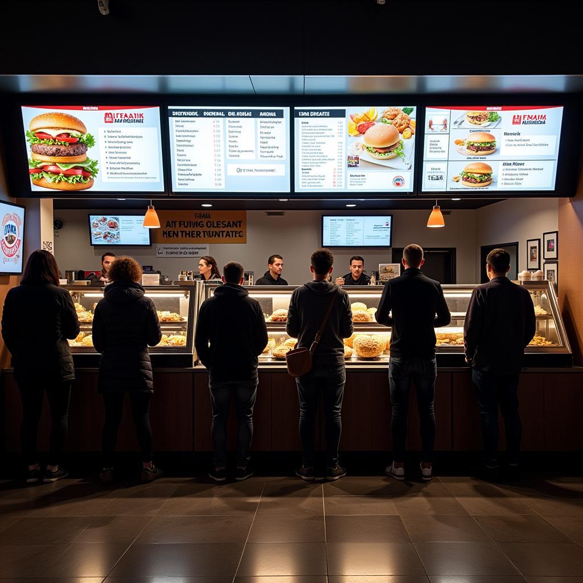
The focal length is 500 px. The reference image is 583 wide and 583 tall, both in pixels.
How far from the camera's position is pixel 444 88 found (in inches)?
174

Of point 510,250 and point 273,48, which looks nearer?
point 273,48

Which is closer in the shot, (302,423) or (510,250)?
(302,423)

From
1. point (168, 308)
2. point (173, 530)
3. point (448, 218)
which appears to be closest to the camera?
point (173, 530)

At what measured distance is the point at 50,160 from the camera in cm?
458

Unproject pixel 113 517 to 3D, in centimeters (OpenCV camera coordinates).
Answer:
(-124, 157, 347)

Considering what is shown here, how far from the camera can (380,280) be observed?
16.9 ft

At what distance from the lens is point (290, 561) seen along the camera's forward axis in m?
2.87

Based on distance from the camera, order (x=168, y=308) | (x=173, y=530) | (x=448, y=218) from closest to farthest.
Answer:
(x=173, y=530) < (x=168, y=308) < (x=448, y=218)

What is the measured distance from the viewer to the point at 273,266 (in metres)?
6.96

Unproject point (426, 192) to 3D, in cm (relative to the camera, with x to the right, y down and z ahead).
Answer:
(127, -93, 470)

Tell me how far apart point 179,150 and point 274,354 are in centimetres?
206

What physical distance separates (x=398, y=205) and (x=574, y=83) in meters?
5.32

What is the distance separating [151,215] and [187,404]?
2.75 meters

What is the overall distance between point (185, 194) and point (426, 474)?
10.6 feet

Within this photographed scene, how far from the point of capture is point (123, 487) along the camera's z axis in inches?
159

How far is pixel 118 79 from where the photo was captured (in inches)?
166

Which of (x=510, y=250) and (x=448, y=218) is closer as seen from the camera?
(x=510, y=250)

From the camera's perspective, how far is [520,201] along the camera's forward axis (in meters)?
8.31

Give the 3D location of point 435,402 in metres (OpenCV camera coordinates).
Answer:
(1.28, 0.98, 4.44)

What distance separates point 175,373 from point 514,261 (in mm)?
6406

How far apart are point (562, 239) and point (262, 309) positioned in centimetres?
308

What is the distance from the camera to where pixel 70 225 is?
33.8ft
